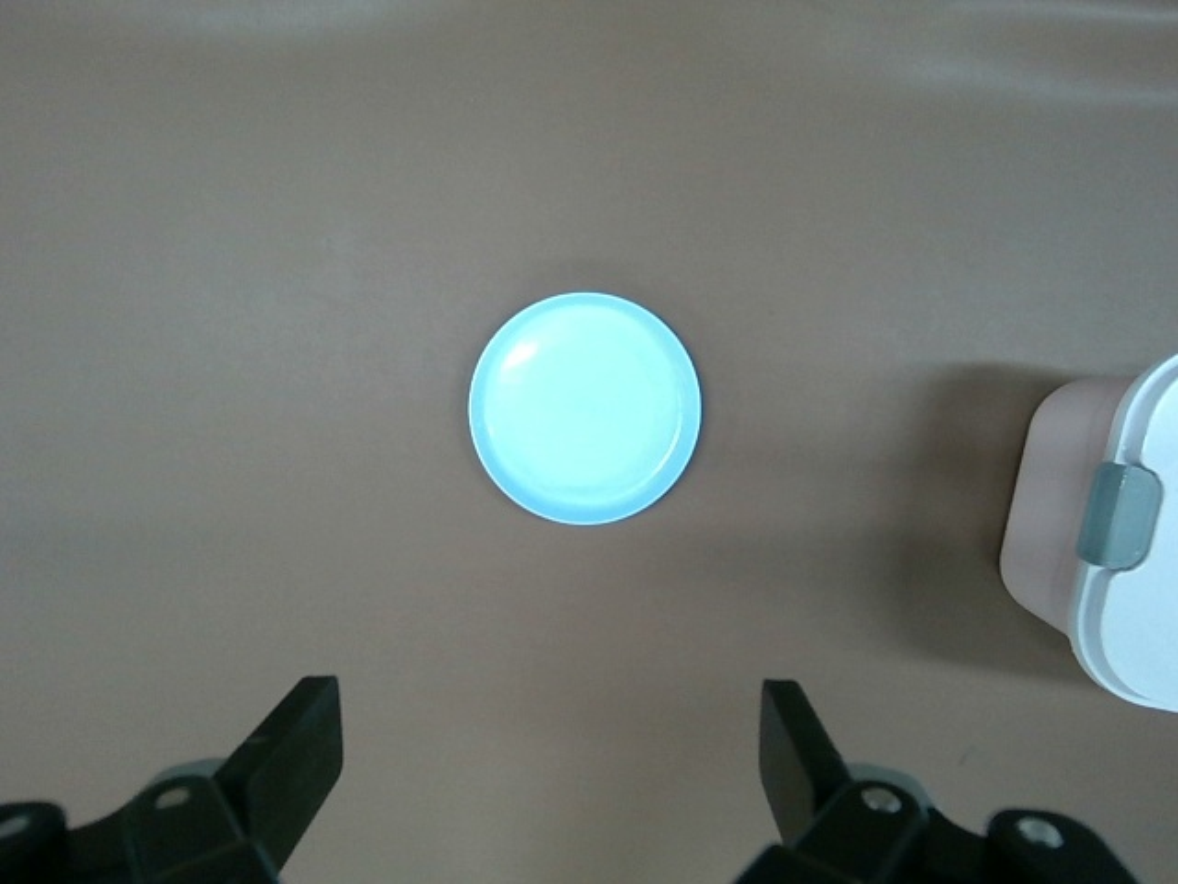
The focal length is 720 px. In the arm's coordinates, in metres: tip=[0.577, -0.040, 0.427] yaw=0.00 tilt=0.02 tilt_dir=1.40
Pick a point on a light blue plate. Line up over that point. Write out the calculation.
Light blue plate: at (586, 385)
Going straight down, the gripper lands at: (581, 492)
Offset right in the image ≈ 0.006 m
Offset up in the image ≈ 0.087 m
Image right, in the arm's axes = (cos(yaw), sin(yaw)) = (cos(0.00), sin(0.00)) = (1.000, 0.000)
Image up, in the arm's axes = (-sin(yaw), cos(yaw)) = (0.000, 1.000)
Move = offset right · image right + offset up · image up = 0.006 · (1.000, 0.000) + 0.087 · (0.000, 1.000) = (0.006, 0.087) m
Target = tip + move = (0.577, -0.040) + (0.006, 0.087) = (0.583, 0.047) m
Length of the move = √(0.006² + 0.087²) = 0.087 m
Lined up before moving (within 0.02 m)? 0.087 ≥ 0.02, so no
